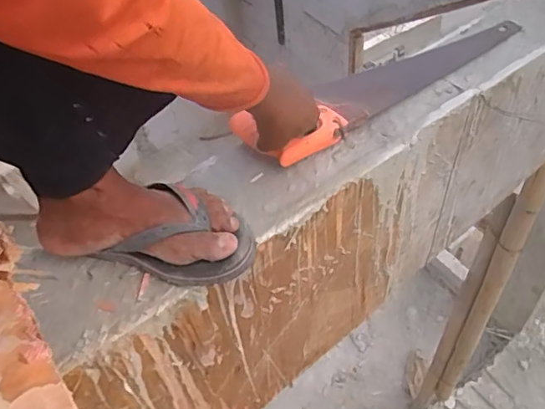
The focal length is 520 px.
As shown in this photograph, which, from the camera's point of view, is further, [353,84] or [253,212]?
[353,84]

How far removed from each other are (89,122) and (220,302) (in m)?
0.251

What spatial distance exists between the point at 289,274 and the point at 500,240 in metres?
1.103

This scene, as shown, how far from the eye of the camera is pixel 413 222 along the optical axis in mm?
814

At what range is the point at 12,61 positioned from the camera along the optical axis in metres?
0.416

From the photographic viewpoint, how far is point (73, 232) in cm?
54.9

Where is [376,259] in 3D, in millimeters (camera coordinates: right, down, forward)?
(165, 83, 804)

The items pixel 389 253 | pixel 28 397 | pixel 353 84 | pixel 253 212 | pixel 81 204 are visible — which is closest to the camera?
pixel 28 397

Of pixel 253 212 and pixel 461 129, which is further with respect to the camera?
pixel 461 129

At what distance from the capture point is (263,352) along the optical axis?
761 mm

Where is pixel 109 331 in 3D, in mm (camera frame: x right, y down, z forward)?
(-155, 120, 539)

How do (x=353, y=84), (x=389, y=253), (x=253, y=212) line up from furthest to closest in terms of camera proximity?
(x=389, y=253)
(x=353, y=84)
(x=253, y=212)

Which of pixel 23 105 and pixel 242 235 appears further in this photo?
pixel 242 235

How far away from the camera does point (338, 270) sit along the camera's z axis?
2.431 feet

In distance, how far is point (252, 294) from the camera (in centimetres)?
64.4

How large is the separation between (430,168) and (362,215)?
14.3 centimetres

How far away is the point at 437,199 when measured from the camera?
2.686 feet

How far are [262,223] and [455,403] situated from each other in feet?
7.838

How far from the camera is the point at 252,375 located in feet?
2.580

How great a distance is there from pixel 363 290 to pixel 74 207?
0.475 metres

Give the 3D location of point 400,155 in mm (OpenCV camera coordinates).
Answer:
(166, -64, 647)

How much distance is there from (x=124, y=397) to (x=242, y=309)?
0.502ft

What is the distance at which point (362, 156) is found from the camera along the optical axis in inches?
25.27
